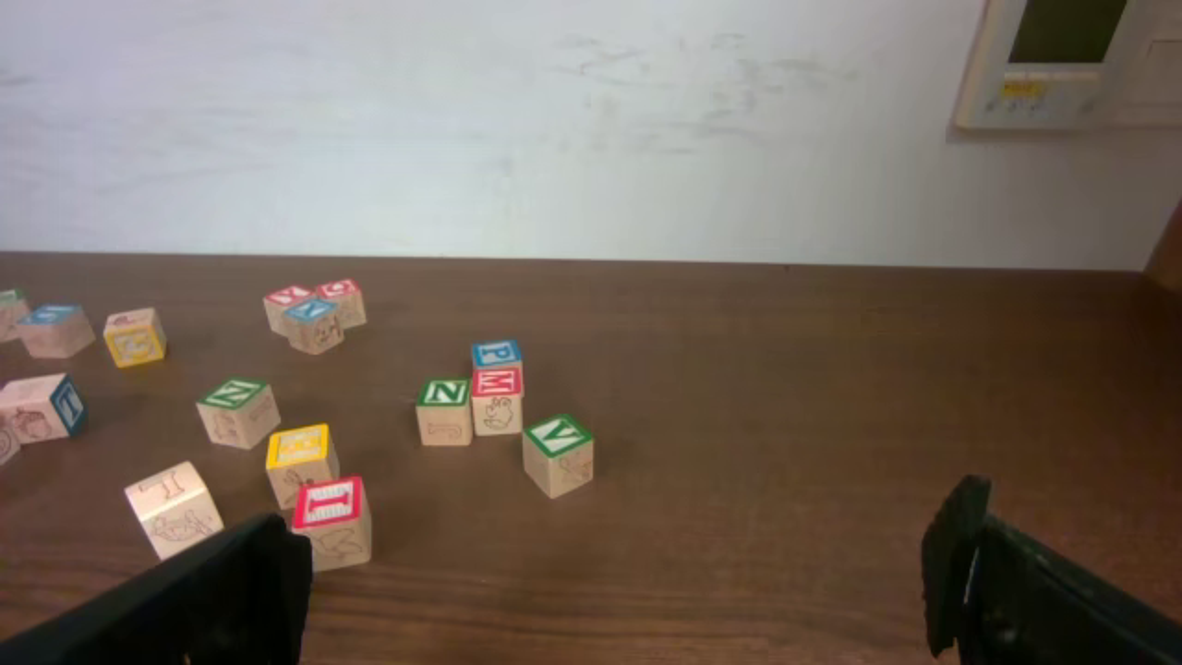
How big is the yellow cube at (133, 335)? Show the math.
Real size ≈ 3.9 cm
Endpoints: (129, 312), (140, 363)
Size in the image = √((140 − 129)² + (363 − 312)²) = 52 px
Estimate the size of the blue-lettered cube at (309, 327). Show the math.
Real size ≈ 4.0 cm
Endpoints: (286, 333), (338, 321)
Size in the image = √((338 − 286)² + (333 − 321)²) = 53 px
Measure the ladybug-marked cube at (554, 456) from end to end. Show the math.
Real size ≈ 4.4 cm
Endpoints: (525, 469), (593, 440)
Size in the image = √((593 − 525)² + (469 − 440)²) = 74 px
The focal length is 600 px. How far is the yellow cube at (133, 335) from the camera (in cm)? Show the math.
Distance = focal length × real size / size in the image = 600 × 3.9 / 52 = 45.0 cm
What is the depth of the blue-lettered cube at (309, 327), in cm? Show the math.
Distance = focal length × real size / size in the image = 600 × 4.0 / 53 = 45.3 cm
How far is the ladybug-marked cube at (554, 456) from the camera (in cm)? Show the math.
Distance = focal length × real size / size in the image = 600 × 4.4 / 74 = 35.7 cm
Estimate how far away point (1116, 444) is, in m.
0.379
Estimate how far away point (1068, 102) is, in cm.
52.9
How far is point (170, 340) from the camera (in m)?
0.481
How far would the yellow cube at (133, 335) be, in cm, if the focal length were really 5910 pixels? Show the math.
Distance = focal length × real size / size in the image = 5910 × 3.9 / 52 = 443.2 cm
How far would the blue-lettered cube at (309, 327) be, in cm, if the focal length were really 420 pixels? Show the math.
Distance = focal length × real size / size in the image = 420 × 4.0 / 53 = 31.7 cm
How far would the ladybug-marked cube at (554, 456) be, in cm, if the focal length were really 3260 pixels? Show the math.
Distance = focal length × real size / size in the image = 3260 × 4.4 / 74 = 193.8 cm
